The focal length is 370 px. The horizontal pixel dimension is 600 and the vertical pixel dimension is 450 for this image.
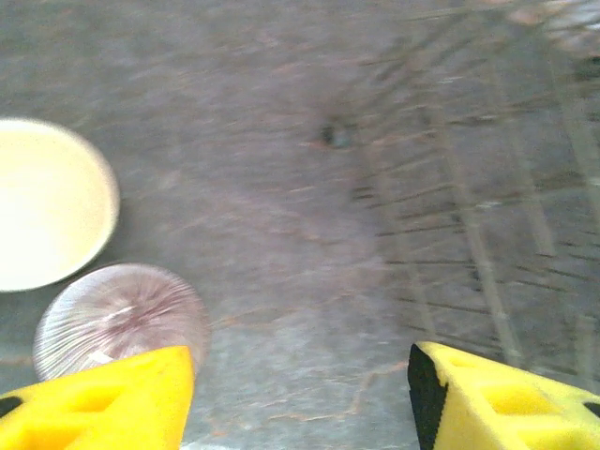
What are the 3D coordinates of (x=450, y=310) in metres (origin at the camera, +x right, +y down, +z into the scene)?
(0.188, 0.103, 0.444)

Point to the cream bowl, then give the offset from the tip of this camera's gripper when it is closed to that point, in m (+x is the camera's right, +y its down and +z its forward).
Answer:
(47, 201), offset (-0.200, -0.055, 0.200)

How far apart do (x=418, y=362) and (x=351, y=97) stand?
1.282 feet

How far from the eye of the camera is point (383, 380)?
40.2 centimetres

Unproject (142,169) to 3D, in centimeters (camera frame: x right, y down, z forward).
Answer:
(-14.2, -5.3, 34.3)

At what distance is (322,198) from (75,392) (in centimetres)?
34.6

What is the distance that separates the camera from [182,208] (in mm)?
351

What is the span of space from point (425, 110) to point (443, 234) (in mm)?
159

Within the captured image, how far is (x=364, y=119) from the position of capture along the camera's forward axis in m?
0.433

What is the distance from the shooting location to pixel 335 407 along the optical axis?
380mm

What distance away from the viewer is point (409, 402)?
0.409m

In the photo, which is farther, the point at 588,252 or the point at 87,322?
the point at 588,252

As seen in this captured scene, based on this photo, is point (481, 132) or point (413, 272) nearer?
point (413, 272)

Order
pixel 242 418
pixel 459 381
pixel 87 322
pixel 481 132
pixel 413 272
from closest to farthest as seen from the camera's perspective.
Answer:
pixel 459 381 < pixel 87 322 < pixel 242 418 < pixel 413 272 < pixel 481 132

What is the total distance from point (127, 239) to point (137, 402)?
294mm

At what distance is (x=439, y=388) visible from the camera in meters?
0.074

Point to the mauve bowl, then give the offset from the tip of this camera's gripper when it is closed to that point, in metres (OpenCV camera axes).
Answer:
[123, 314], offset (-0.142, 0.038, 0.207)

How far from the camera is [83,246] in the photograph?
10.43 inches

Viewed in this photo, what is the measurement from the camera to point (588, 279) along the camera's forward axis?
0.534m
